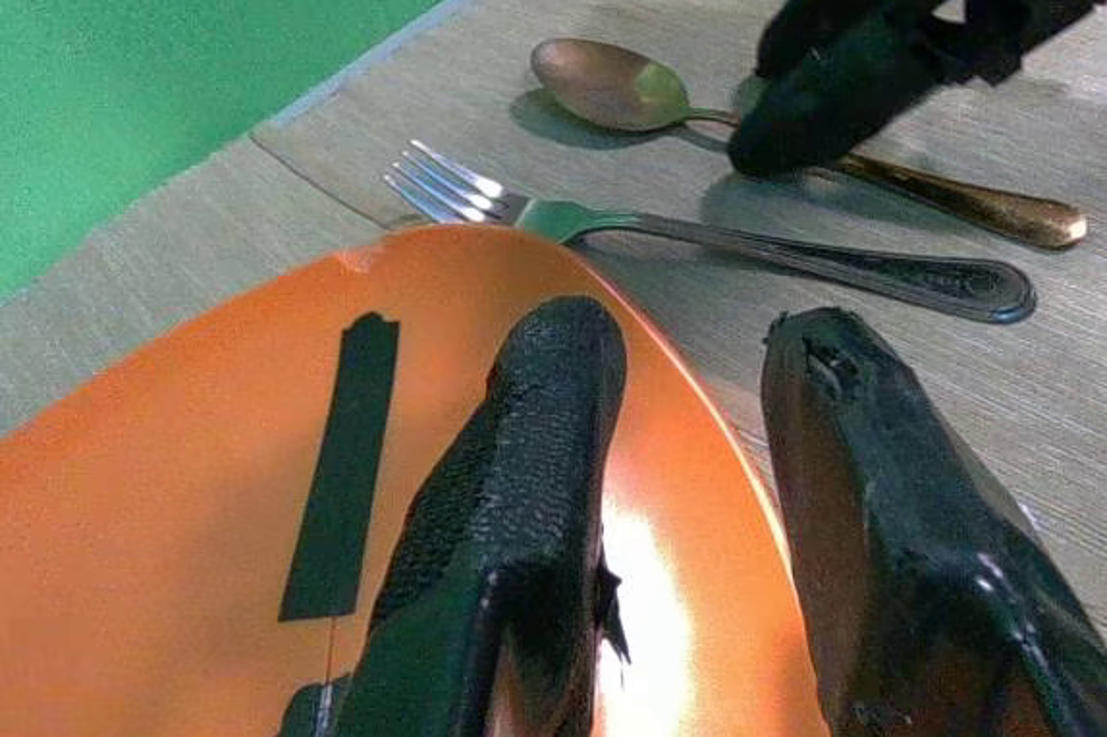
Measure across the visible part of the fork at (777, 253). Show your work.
Real span ≈ 21.1 cm
Opposite edges: (387, 172), (1033, 307)
Span in the image = √((1033 − 387)² + (307 − 172)²) = 660 px
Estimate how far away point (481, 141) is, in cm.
28.9
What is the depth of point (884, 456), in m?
0.068
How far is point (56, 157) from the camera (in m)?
0.277
